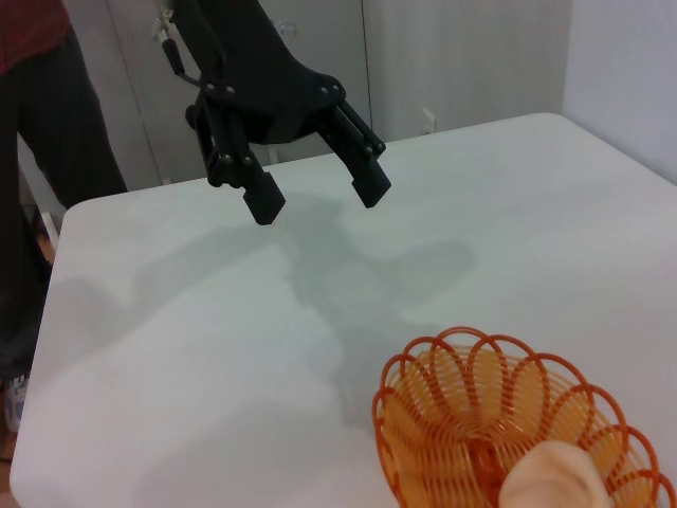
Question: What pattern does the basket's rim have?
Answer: The rim is a row of overlapping orange-red loops.

Question: How far apart, point to point, are the basket at (455,413) and the point at (395,116)? Reply in plain English.
Answer: approx 1572 mm

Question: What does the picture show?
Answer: A black two-fingered gripper hangs over a white table with an orange woven basket holding a pale peach object, while a person in dark trousers stands at the left.

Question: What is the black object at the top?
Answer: A robot gripper

